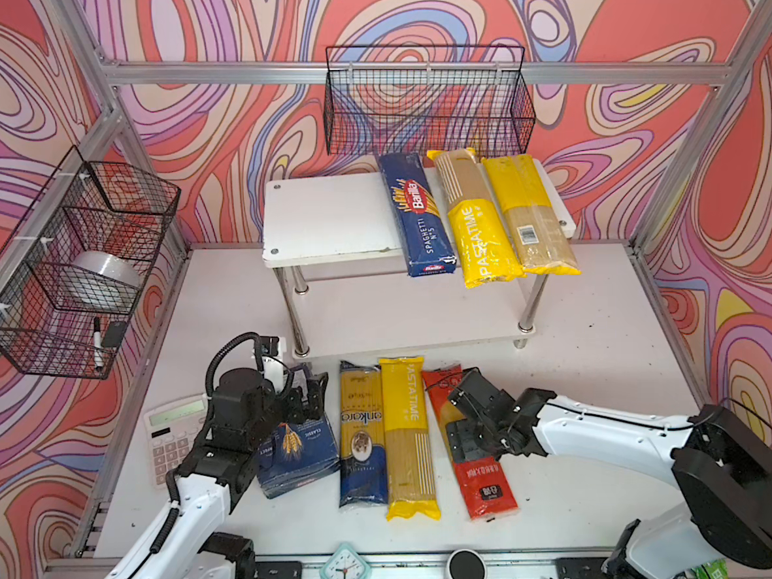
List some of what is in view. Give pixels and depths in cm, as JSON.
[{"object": "dark blue pasta box", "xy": [291, 455], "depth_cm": 81.8}, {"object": "blue yellow Ankara spaghetti pack", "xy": [363, 453], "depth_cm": 86.8}, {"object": "dark blue spaghetti pack", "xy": [427, 242], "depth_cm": 69.9}, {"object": "silver tape roll", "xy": [128, 273], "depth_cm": 74.8}, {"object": "white calculator", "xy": [172, 428], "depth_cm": 88.9}]
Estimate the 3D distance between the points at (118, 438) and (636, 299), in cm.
117.6
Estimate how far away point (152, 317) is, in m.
1.133
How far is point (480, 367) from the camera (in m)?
1.005
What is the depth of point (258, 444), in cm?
67.9
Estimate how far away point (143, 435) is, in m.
0.890
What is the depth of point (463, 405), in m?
0.714
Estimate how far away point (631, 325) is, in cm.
108.2
